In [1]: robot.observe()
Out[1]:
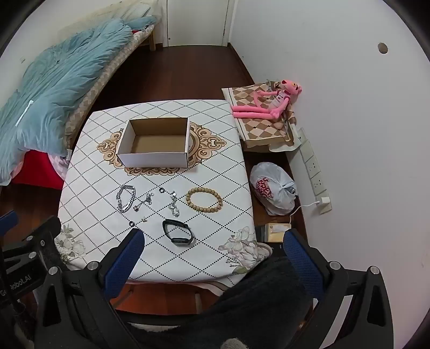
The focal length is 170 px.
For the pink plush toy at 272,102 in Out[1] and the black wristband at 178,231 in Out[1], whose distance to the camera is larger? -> pink plush toy
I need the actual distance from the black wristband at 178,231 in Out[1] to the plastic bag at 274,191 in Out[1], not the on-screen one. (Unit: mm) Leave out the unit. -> 512
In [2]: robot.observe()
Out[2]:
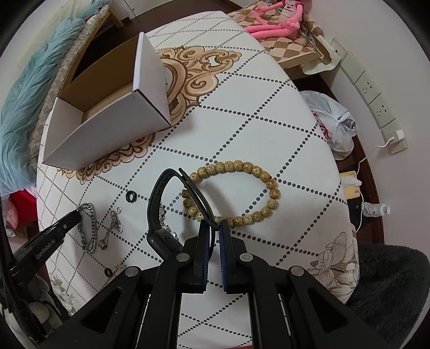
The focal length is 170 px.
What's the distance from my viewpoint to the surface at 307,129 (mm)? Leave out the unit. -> 145
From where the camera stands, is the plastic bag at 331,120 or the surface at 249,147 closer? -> surface at 249,147
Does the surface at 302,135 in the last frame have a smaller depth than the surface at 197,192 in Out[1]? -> yes
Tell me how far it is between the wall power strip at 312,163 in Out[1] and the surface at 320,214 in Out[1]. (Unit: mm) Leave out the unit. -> 245
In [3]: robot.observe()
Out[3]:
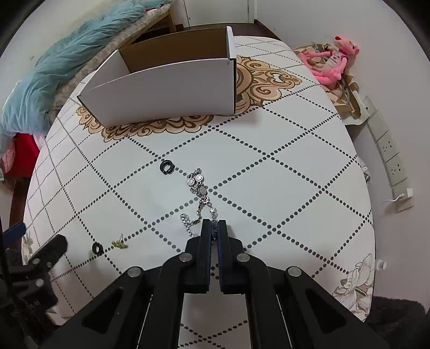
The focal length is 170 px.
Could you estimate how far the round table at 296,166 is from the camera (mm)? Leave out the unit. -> 143
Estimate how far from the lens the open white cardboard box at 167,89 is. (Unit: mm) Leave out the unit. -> 137
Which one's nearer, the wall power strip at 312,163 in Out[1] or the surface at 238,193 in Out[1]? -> surface at 238,193 in Out[1]
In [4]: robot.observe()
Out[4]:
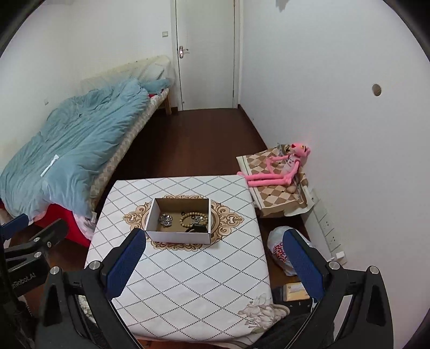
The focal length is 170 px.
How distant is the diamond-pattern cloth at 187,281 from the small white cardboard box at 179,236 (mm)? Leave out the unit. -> 130
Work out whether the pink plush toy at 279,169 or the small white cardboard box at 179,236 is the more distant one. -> pink plush toy
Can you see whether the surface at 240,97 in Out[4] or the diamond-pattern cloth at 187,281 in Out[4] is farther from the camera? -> surface at 240,97 in Out[4]
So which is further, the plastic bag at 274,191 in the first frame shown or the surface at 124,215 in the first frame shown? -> plastic bag at 274,191 in the first frame shown
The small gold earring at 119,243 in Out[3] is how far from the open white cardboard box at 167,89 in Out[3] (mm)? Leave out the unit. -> 155
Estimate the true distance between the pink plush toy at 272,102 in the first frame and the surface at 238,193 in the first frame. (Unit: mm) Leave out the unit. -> 672
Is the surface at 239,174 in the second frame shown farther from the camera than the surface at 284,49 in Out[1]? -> no
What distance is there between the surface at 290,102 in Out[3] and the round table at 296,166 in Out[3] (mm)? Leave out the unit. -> 93
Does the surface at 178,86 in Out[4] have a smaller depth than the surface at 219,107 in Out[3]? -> no
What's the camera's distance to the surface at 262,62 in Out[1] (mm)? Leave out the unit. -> 1016
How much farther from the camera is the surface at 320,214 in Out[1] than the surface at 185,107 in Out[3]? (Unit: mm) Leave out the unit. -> 482
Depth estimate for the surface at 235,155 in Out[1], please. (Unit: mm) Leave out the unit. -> 464
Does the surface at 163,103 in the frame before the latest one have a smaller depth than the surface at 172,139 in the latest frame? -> yes
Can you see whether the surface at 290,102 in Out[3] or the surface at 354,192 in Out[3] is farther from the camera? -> surface at 290,102 in Out[3]
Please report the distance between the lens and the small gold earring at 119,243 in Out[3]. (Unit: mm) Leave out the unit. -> 130
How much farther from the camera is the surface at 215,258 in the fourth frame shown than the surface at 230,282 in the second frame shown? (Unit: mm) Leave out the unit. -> 362
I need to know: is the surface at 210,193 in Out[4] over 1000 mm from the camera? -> no
